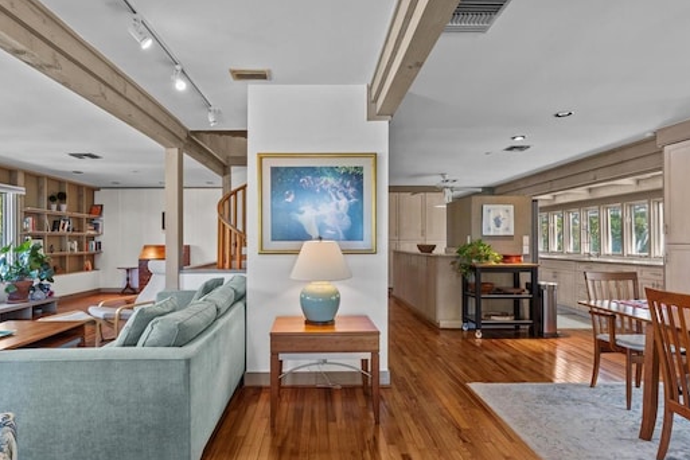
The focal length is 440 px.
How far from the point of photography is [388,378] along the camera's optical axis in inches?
144

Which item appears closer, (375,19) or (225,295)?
(375,19)

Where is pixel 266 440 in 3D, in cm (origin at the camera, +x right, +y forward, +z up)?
(-48, 263, -128)

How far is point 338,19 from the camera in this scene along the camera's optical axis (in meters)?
2.56

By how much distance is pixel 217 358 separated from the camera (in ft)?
8.47

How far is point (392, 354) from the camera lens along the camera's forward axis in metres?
4.72

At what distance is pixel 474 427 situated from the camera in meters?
2.90

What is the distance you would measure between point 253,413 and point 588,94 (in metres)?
3.78

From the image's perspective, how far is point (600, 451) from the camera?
8.49ft

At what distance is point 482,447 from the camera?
2617 mm

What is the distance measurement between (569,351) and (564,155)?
297 cm

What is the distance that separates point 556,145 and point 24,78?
5.85m

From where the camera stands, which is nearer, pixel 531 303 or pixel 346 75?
pixel 346 75

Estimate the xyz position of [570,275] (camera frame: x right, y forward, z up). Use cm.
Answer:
(387, 783, -78)

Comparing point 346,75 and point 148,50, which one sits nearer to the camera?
point 148,50

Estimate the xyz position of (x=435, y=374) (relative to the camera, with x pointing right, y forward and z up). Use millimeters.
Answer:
(805, 4010, -1306)

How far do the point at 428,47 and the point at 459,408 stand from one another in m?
2.43

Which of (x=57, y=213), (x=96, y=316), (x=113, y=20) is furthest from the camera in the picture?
(x=57, y=213)

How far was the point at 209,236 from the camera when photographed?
976 centimetres

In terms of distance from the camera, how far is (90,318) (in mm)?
4303

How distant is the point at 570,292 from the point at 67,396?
7.87 m

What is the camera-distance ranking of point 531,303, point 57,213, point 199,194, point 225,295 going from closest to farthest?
point 225,295
point 531,303
point 57,213
point 199,194

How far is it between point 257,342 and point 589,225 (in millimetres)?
6961
